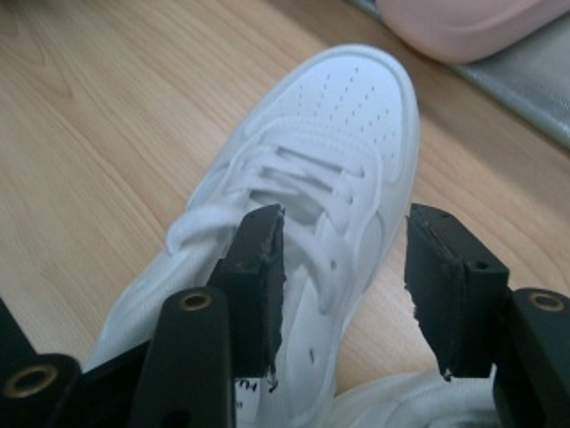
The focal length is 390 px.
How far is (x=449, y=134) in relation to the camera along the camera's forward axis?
0.793 ft

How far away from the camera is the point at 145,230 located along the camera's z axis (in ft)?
0.759

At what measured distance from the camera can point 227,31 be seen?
28.8 cm

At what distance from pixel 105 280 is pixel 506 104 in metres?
0.269

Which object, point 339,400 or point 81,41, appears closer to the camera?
point 339,400

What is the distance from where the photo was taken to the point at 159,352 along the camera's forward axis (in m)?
0.058

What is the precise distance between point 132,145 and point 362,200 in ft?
0.547

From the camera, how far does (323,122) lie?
0.178m

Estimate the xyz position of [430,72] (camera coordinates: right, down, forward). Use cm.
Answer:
(10.1, -9.9, 26.2)

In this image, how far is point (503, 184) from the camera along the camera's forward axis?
22.6 centimetres

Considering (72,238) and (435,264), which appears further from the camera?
(72,238)

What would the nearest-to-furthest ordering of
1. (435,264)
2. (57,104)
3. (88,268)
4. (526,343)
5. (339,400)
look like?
(526,343), (435,264), (339,400), (88,268), (57,104)

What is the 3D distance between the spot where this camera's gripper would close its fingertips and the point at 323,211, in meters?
0.036

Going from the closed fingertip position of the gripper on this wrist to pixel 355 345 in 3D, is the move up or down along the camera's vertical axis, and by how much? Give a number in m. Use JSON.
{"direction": "down", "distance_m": 0.061}

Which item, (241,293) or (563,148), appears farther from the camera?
(563,148)

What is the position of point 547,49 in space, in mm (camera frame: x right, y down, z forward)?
(187, -117, 261)

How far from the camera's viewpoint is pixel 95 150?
0.837 ft

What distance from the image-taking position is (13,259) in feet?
0.757

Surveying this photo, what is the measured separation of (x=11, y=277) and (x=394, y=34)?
290 mm

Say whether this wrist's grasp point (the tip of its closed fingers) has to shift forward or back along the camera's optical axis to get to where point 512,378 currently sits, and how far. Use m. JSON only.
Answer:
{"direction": "back", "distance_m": 0.046}

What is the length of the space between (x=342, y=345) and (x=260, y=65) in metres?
0.194

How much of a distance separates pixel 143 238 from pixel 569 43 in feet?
1.041

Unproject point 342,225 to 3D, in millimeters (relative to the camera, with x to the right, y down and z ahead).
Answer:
(23, 4, 149)

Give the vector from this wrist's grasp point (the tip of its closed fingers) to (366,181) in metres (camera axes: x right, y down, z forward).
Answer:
(0.017, -0.020, 0.049)

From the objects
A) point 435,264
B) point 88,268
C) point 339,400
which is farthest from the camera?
point 88,268

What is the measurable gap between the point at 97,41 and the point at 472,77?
26.9 centimetres

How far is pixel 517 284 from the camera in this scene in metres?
0.203
